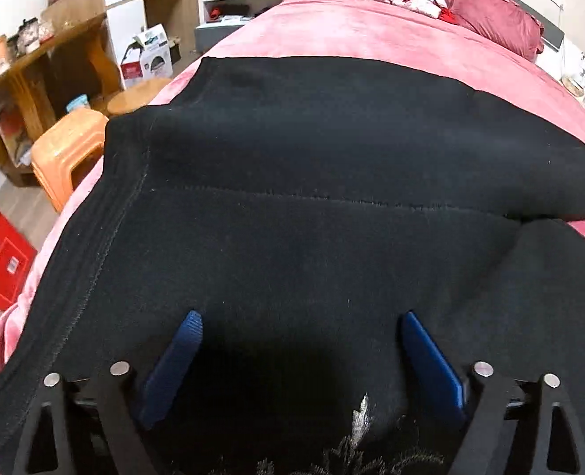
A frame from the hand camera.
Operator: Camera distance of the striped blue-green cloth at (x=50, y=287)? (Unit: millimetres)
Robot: Not in this picture.
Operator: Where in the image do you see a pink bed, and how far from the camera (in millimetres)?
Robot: (x=391, y=33), 389 mm
